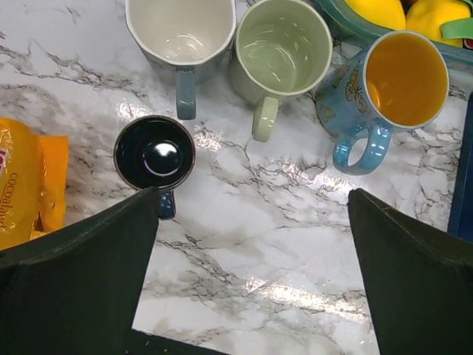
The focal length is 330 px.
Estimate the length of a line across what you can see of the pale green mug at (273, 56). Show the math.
Real span ≈ 10.8 cm
Edge pixels: (239, 95), (315, 11)
Apparent span = √((315 - 239)² + (95 - 11)²) = 113 px
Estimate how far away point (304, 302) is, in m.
0.371
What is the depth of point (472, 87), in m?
0.433
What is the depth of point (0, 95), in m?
0.316
